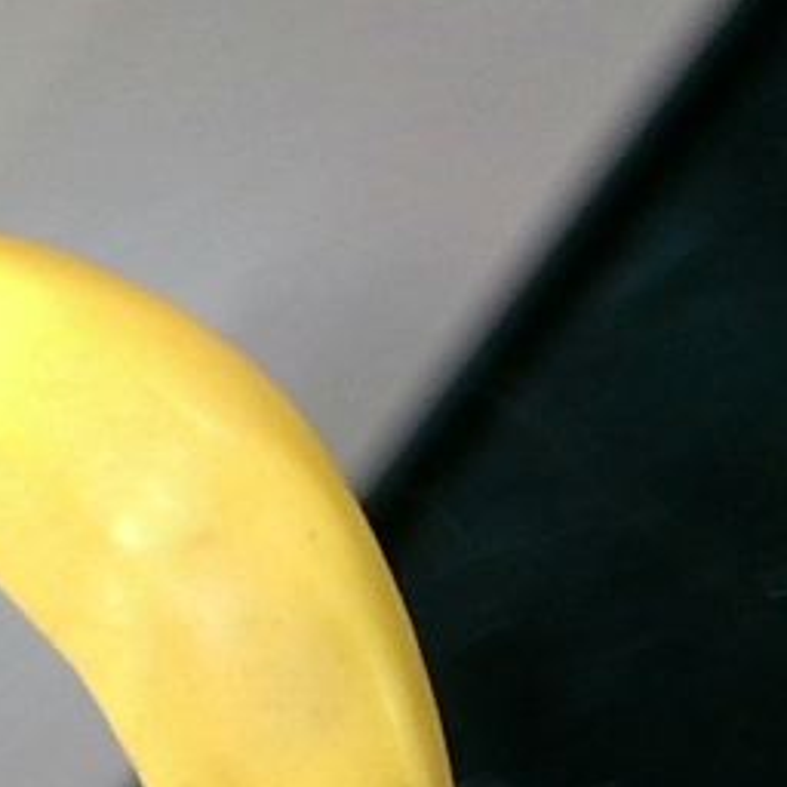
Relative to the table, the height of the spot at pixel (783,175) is 0.000 metres.
